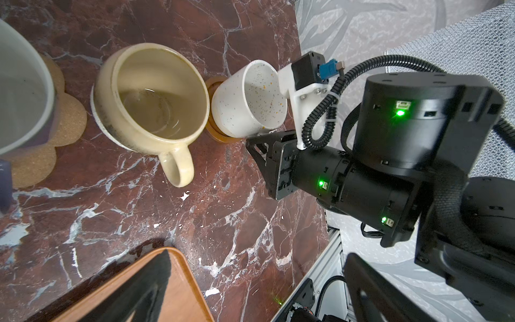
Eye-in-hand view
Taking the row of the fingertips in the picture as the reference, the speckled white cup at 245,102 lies above it.
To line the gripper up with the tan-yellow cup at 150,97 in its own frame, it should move 136 mm to the left and 50 mm up.
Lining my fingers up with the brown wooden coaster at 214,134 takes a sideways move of 67 mm to the left.
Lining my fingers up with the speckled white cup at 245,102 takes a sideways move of 12 mm to the left.
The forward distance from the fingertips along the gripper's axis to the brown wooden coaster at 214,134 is 223 mm.
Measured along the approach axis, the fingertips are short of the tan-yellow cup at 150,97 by 186 mm.
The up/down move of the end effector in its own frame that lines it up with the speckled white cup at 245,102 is 46 mm up.
